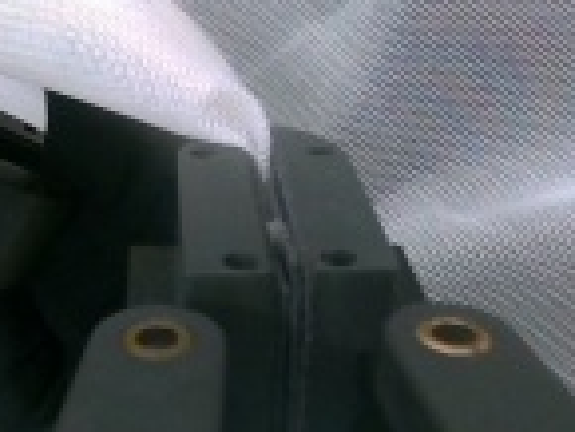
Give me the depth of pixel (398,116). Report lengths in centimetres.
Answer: 20.4 cm
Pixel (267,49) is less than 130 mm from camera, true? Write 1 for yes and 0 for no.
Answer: 0
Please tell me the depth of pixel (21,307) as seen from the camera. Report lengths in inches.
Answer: 6.3 in
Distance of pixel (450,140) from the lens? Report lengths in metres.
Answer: 0.202 m
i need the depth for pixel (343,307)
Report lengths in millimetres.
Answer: 83 mm
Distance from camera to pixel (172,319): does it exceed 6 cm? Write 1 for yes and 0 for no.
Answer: 1
